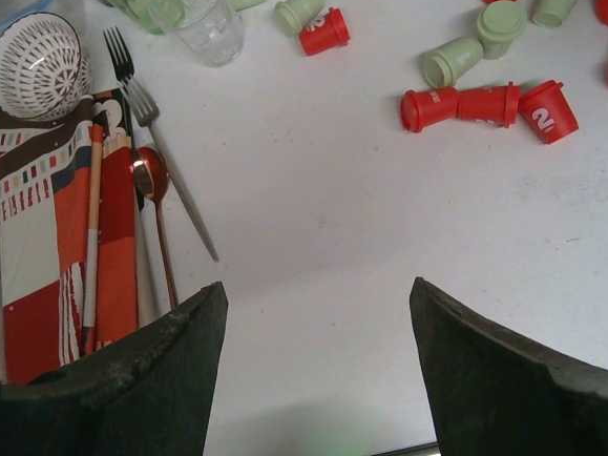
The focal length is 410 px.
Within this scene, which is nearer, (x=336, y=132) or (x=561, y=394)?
(x=561, y=394)

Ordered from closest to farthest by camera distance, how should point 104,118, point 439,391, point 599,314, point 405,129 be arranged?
point 439,391
point 599,314
point 405,129
point 104,118

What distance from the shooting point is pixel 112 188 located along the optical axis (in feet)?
1.32

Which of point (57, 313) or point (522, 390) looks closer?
point (522, 390)

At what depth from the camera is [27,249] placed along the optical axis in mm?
425

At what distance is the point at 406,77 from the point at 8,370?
1.596ft

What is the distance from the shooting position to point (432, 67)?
1.156 ft

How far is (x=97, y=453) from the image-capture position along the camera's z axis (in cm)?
6.1

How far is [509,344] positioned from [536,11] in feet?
1.21

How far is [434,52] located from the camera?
13.53 inches

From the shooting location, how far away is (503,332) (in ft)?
0.30

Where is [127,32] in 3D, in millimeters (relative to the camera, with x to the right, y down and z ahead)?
(-203, -226, 461)

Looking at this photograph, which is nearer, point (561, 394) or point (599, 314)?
point (561, 394)

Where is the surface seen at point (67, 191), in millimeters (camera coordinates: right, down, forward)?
(-243, -37, 413)

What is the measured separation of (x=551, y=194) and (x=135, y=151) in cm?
37.9

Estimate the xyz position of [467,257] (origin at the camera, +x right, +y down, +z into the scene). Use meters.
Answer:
(0.134, 0.024, 0.338)

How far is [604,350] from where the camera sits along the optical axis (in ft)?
1.00

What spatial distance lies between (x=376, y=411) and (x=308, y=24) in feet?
1.17

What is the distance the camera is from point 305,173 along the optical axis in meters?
0.38

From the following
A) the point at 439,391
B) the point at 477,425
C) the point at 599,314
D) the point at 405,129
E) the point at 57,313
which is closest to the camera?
the point at 477,425

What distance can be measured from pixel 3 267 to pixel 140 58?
10.78 inches

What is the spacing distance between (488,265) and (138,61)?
1.367 feet

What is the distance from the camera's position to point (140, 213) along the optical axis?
412mm
